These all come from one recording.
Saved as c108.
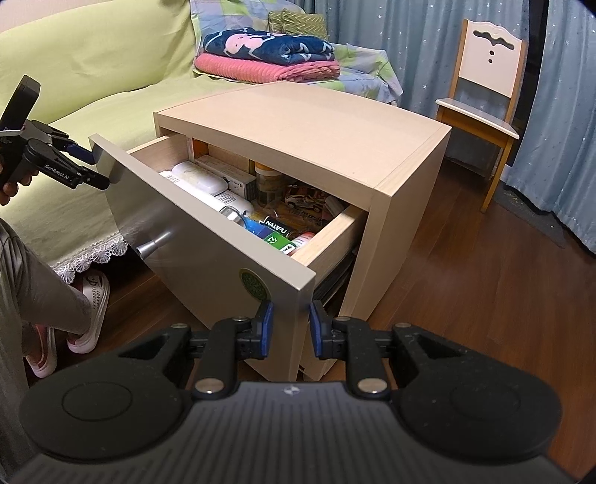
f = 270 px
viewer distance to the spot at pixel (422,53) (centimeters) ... 118.5
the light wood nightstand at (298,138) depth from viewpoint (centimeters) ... 30.1
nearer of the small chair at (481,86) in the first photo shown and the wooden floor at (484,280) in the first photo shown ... wooden floor
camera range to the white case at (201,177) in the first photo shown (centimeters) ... 39.2
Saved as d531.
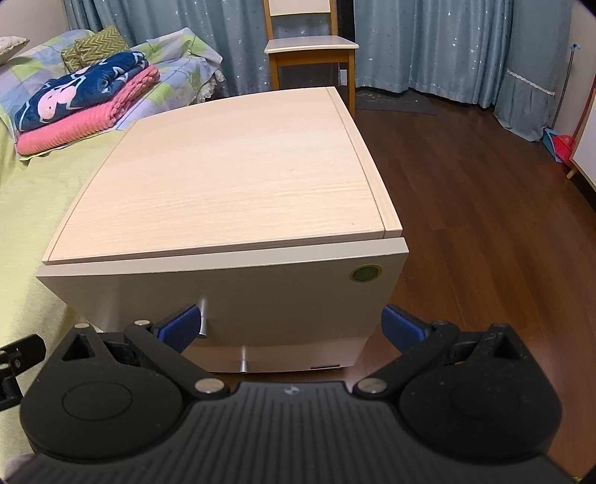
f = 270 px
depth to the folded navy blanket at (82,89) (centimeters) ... 55.8
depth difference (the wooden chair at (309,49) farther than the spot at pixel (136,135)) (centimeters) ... 54.9
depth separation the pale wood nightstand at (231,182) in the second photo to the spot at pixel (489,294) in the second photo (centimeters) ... 36.1
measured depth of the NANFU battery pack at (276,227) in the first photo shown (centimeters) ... 35.6
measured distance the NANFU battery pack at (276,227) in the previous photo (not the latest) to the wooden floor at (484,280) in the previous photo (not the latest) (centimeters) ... 81.5
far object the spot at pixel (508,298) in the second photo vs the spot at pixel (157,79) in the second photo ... spot at pixel (157,79) in the second photo
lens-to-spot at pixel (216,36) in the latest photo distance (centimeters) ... 120.1
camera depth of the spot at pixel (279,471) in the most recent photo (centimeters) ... 3.3
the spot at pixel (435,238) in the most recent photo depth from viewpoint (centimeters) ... 79.5
